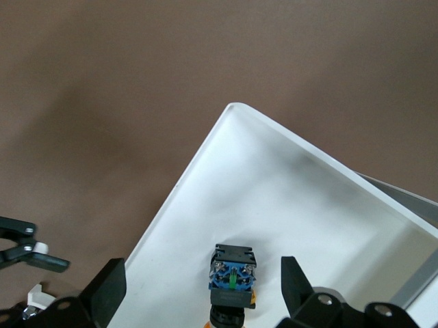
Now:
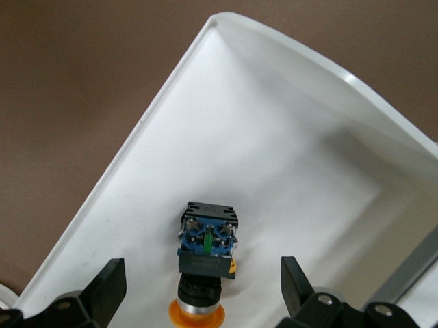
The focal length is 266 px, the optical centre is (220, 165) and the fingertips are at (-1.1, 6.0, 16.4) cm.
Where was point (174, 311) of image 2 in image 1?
out of view
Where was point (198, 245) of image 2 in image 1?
[225, 283]
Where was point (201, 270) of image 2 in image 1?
[228, 302]
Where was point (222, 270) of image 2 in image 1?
[244, 302]
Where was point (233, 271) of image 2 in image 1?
[253, 302]
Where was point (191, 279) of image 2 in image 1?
[220, 309]
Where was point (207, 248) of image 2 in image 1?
[232, 285]
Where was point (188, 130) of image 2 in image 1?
[213, 189]
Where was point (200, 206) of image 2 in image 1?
[225, 249]
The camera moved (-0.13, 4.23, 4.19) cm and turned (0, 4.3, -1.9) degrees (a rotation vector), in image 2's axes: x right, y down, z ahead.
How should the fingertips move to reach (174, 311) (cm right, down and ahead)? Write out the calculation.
Same point in image 1: out of view, so can't triangulate
Depth by eye ~ 17.3 cm
Right of the camera ~ -3.1 cm
Down from the camera ~ 9.7 cm
From the fingertips = (right, down, depth) - fingertips = (-3.1, 9.7, 17.3) - (-1.1, 6.0, 16.4) = (-2.0, 3.7, 0.9) cm
If I closed now, would that point be between the fingertips? no
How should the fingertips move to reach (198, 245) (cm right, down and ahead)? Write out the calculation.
Same point in image 1: (225, 283)
Lens distortion: small
Corrected for the turn = (225, 283) rotated by (0, -4.3, 1.9) degrees = (201, 283)
Parallax in y = 283 - 245 = 38 px
Pixels from centre = 283 - 165 = 118 px
Depth = (focal length * move down - pixels from centre * move ahead) / parallax = (266 * 4.23 - 118 * 4.19) / 38 = (1125.18 - 494.42) / 38 = 630.76 / 38 = 16.6 cm
Right of the camera = (x - centre x) * depth / focal length = (198 - 220) * 16.6 / 266 = -1.4 cm
Down from the camera = (y - centre y) * depth / focal length = (245 - 165) * 16.6 / 266 = 5.0 cm
From the fingertips = (right, down, depth) - fingertips = (-1.4, 5.0, 16.6) - (-1.1, 6.0, 16.4) = (-0.3, -1.0, 0.2) cm
If I closed now, would that point be between the fingertips? yes
